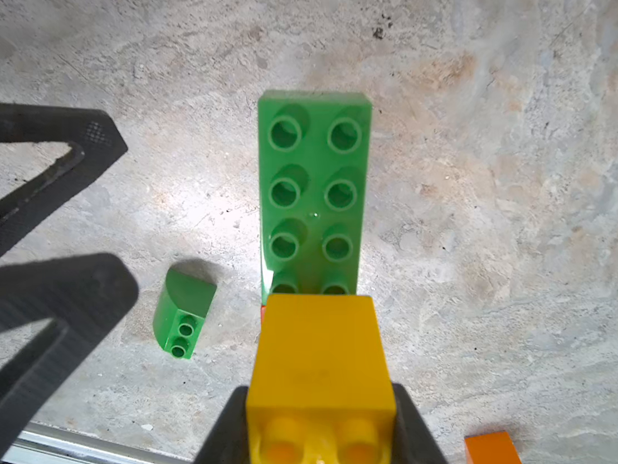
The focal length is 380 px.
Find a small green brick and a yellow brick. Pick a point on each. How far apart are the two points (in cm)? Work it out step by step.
Small green brick: at (186, 296), depth ~ 22.0 cm
Yellow brick: at (320, 394), depth ~ 8.0 cm
Offset in the image plane ~ 7.8 cm
Depth offset = 22.0 - 8.0 = 14.0 cm
Straight-line distance = sqrt(offset in the image plane**2 + depth offset**2) = sqrt(7.8**2 + 14.0**2) = 16.0 cm
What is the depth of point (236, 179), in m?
0.214
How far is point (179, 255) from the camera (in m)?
0.232
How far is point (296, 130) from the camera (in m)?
0.100
